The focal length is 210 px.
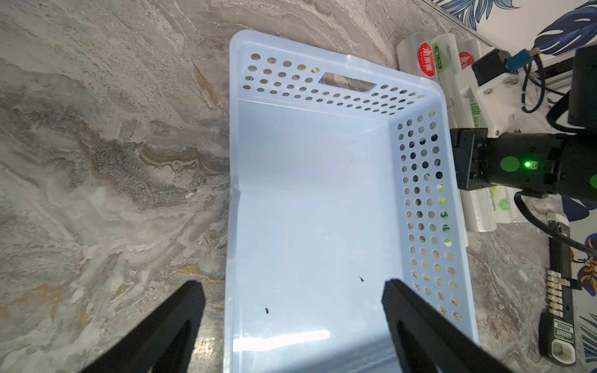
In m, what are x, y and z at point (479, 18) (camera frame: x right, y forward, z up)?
(0.432, 0.483, 0.341)

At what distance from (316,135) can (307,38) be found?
131mm

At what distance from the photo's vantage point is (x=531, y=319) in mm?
388

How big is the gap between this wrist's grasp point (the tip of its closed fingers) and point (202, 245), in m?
0.14

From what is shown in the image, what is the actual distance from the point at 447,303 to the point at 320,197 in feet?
0.58

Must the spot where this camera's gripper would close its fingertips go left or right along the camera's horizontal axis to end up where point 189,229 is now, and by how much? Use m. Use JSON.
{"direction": "left", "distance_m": 0.102}

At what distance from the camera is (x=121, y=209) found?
0.613 ft

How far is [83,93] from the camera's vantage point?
0.19 metres

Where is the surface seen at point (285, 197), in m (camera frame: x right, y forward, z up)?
(-0.010, 0.242, -0.023)

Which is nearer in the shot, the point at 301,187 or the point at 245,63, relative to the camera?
the point at 245,63

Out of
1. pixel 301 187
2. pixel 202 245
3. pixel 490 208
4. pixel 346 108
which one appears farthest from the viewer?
pixel 490 208

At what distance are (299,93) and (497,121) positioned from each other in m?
0.24

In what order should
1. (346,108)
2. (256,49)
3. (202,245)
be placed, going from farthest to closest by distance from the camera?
(346,108) → (202,245) → (256,49)

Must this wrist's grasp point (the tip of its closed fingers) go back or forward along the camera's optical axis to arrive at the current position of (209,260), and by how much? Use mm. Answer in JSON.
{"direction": "forward", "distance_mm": 111}

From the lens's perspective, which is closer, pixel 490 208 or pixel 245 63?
pixel 245 63

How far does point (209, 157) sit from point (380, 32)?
336 mm

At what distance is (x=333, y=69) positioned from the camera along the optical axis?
204mm

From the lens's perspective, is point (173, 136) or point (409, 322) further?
point (173, 136)

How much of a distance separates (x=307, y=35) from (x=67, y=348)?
0.39m

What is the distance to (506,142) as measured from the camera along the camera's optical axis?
0.24 m

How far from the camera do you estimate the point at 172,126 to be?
0.21m

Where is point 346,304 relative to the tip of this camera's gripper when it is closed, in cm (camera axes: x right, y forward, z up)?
(6.3, 15.7, -9.6)

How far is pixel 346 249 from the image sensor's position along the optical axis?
26.2 centimetres

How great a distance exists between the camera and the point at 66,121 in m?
0.18

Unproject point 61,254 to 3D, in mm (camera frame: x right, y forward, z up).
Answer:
(-188, 169, -60)

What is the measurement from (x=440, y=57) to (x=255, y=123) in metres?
0.33

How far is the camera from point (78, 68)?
189 mm
